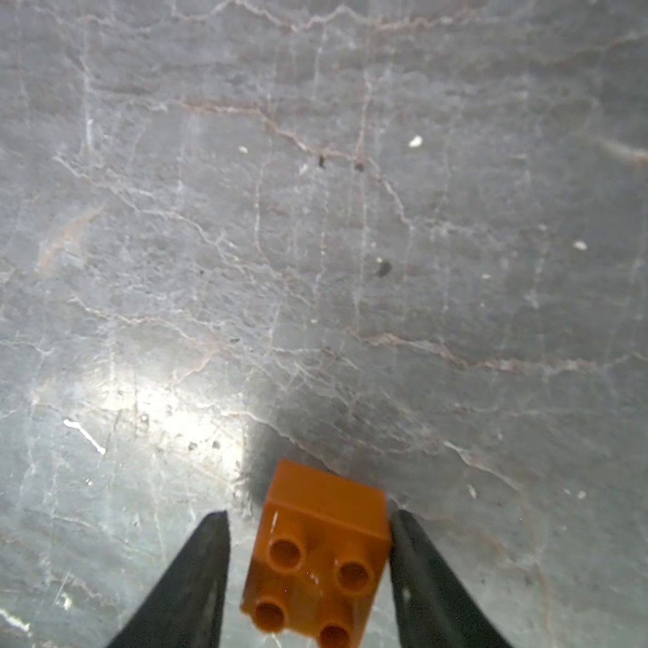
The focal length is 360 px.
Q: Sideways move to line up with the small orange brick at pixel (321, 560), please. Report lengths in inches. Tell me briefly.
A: Should be 0.1 in right.
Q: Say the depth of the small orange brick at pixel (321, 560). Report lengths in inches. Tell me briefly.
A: Estimated at 3.4 in.
